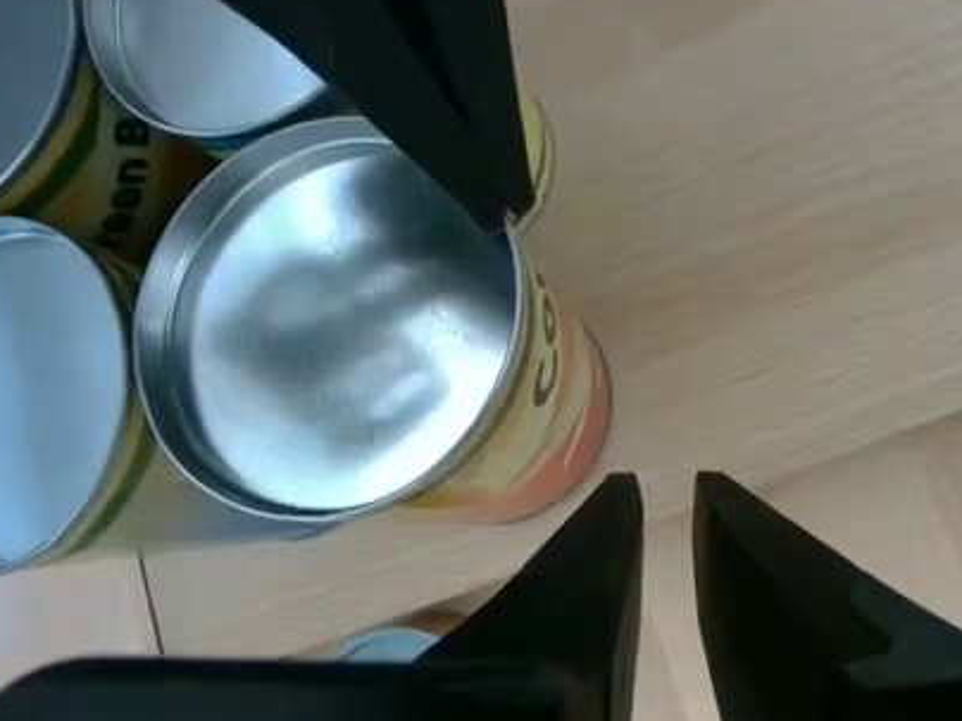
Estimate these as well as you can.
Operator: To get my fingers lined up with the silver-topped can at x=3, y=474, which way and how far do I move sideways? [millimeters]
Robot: 121mm left
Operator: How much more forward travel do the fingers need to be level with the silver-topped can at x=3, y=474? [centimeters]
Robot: 3.2cm
